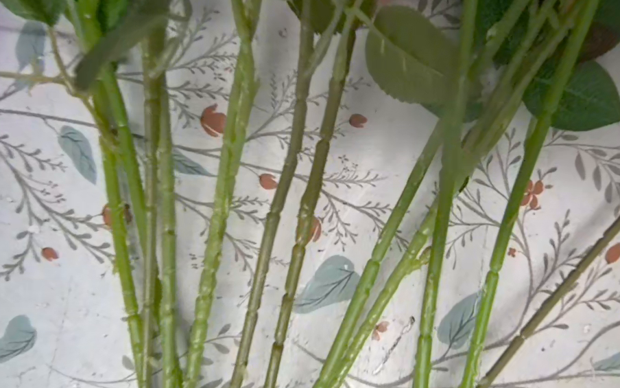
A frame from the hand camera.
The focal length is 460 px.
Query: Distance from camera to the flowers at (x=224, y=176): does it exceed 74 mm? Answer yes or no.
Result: yes
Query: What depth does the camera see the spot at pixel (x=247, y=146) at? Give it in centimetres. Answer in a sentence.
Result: From the lens, the spot at pixel (x=247, y=146) is about 20.4 cm away.
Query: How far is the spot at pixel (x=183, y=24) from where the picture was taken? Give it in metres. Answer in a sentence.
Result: The distance from the camera to the spot at pixel (x=183, y=24) is 0.203 m.
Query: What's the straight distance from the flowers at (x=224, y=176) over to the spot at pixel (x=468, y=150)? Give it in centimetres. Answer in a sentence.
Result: A straight line from the flowers at (x=224, y=176) to the spot at pixel (x=468, y=150) would be 9.2 cm long.
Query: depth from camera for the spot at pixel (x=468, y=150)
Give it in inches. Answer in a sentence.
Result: Measured from the camera, the spot at pixel (x=468, y=150) is 6.8 in away.
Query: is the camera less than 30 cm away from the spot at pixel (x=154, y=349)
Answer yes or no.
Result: yes
